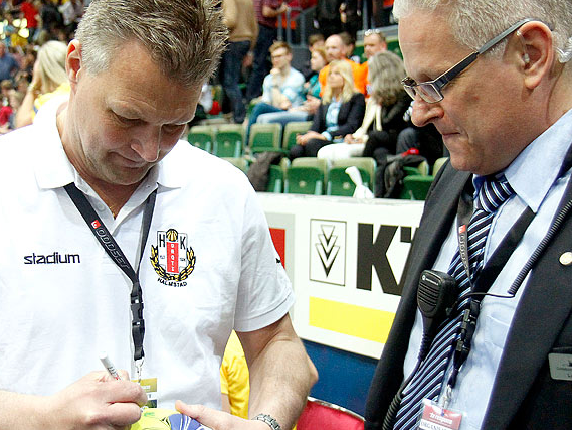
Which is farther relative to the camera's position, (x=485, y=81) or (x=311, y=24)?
(x=311, y=24)

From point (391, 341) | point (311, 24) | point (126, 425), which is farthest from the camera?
point (311, 24)

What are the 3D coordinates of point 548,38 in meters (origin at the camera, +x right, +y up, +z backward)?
(0.45, 0.30, -1.29)

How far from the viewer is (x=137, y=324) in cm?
126

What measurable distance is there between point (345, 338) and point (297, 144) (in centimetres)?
340

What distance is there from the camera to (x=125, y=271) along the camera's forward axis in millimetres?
1283

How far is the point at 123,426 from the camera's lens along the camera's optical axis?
1079 mm

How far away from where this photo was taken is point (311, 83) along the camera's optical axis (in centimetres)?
871

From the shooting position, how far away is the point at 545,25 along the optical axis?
1.28 m

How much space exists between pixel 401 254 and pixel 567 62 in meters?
2.13

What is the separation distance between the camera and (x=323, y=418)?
3.06 metres

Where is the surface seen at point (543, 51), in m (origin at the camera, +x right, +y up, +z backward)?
(0.44, 0.28, -1.30)

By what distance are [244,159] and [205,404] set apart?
627 cm

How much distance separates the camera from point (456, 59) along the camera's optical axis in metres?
1.31

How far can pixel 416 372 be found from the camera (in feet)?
4.78

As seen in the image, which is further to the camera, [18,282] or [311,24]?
[311,24]

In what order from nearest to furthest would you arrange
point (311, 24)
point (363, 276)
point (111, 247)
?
point (111, 247) → point (363, 276) → point (311, 24)

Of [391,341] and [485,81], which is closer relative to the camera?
[485,81]

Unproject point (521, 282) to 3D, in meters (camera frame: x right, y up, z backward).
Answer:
(0.40, -0.11, -1.27)

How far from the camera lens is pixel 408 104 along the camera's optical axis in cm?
579

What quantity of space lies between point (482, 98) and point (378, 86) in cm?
456

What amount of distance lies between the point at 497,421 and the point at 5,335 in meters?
0.81

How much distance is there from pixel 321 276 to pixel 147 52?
277 centimetres
